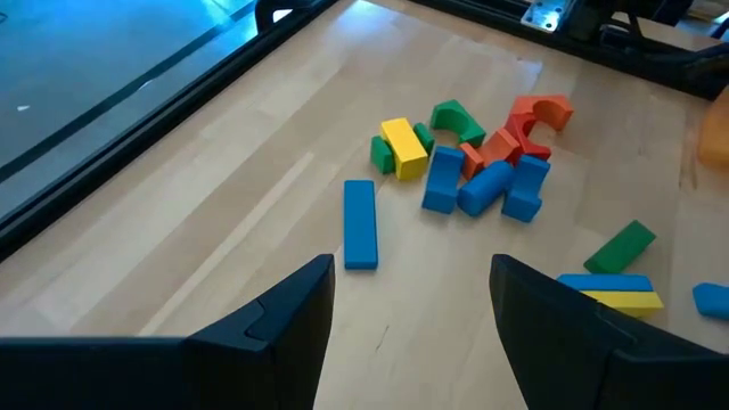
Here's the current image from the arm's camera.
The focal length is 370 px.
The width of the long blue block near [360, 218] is 2.8 cm.
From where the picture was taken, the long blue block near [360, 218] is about 34.2 cm away.
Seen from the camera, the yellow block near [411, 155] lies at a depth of 37.1 cm.
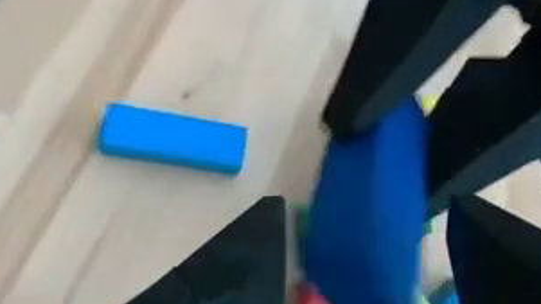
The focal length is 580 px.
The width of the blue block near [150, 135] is 2.6 cm.
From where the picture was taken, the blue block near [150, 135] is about 30.4 cm away.
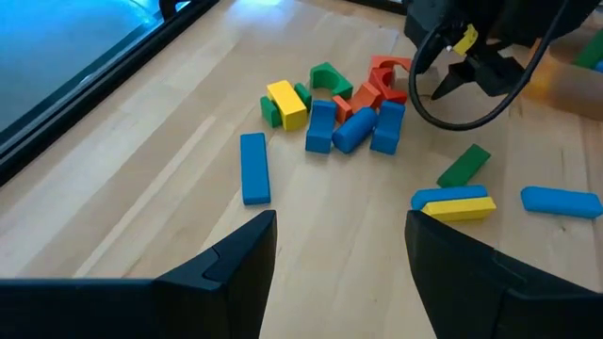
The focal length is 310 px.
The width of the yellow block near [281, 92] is 2.9 cm.
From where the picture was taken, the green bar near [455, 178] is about 34.5 cm away.
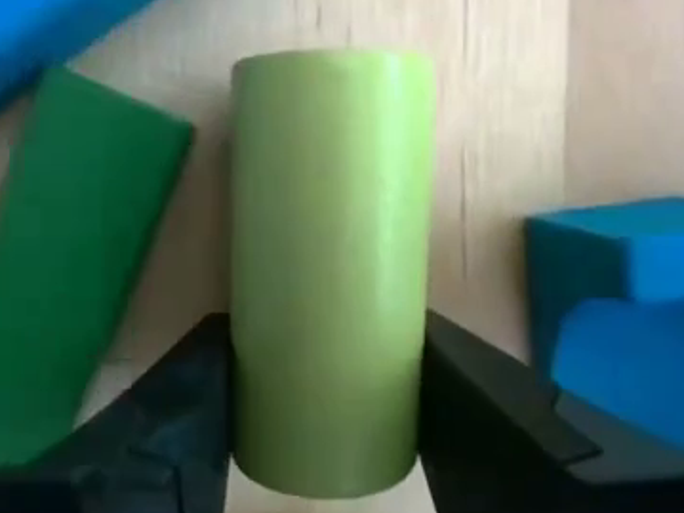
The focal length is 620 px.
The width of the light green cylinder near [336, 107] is 2.7 cm.
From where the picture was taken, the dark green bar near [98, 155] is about 9.3 cm away.
